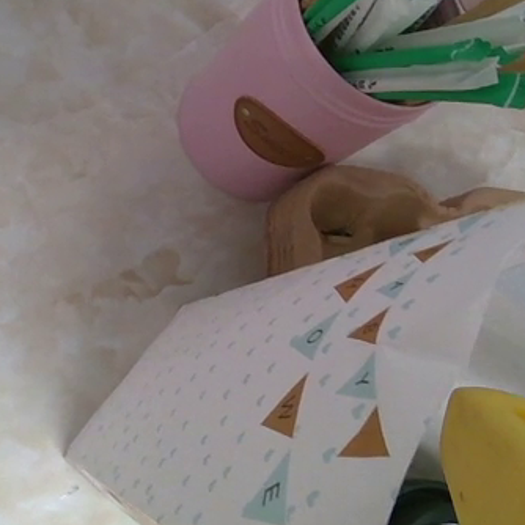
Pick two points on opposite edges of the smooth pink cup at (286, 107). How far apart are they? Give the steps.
True span ≈ 9.0 cm
Edge pixels: (229, 41), (334, 162)
Span in the image = sqrt((334 - 229)^2 + (162 - 41)^2) = 160 px
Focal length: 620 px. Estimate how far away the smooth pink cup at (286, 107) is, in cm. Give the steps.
Distance from the camera = focal length * true span / span in the image = 620 * 9.0 / 160 = 34.9 cm
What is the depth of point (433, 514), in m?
0.27
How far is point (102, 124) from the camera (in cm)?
39.9
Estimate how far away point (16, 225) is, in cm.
36.0
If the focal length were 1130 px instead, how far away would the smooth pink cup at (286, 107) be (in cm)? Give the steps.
Distance from the camera = focal length * true span / span in the image = 1130 * 9.0 / 160 = 63.6 cm
